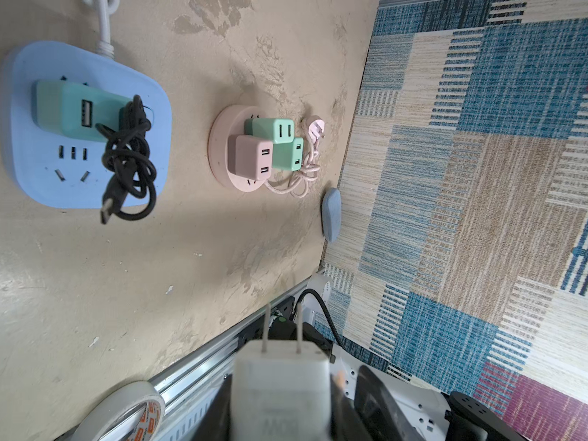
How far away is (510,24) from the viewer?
538 mm

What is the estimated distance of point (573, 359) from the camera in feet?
1.786

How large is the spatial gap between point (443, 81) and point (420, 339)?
2.036 ft

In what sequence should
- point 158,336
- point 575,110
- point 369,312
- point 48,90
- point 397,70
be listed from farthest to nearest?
1. point 369,312
2. point 397,70
3. point 575,110
4. point 158,336
5. point 48,90

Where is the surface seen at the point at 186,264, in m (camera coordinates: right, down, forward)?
(-0.139, 0.052, 0.311)

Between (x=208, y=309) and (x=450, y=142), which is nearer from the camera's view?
(x=208, y=309)

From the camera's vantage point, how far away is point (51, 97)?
136 mm

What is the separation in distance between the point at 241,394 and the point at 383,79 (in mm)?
765

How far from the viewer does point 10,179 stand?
15.3 cm

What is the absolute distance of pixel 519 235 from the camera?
22.11 inches

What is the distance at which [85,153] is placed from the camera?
0.170 metres

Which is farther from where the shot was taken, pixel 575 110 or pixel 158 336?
pixel 575 110

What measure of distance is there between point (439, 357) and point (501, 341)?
0.140 meters

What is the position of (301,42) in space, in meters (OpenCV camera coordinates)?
(0.012, -0.265, 0.385)

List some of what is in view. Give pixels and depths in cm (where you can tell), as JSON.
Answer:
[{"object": "round pink power strip", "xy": [219, 153], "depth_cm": 28.3}, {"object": "pink plug", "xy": [248, 157], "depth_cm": 27.8}, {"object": "prongs", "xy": [299, 330]}, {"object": "blue power strip", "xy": [37, 183], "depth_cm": 15.6}, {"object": "teal plug", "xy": [61, 108], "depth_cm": 13.4}]

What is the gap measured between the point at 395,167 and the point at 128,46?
631 mm

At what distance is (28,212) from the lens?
16.6cm

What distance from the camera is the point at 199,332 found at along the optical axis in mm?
378
